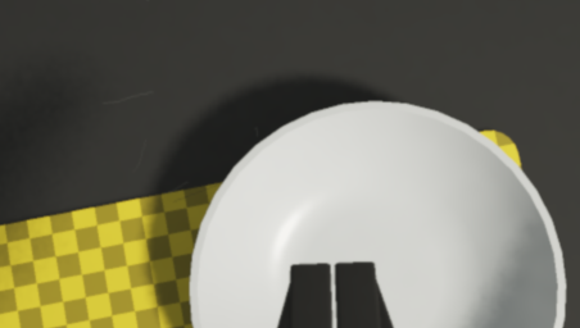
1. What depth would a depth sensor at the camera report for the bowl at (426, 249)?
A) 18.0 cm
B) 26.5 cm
B
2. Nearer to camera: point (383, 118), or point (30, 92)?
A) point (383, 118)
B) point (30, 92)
A
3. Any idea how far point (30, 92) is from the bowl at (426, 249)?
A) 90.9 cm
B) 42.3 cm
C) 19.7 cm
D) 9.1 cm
C
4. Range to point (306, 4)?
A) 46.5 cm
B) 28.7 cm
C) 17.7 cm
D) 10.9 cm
B
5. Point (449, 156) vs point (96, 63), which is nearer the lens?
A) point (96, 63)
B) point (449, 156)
B
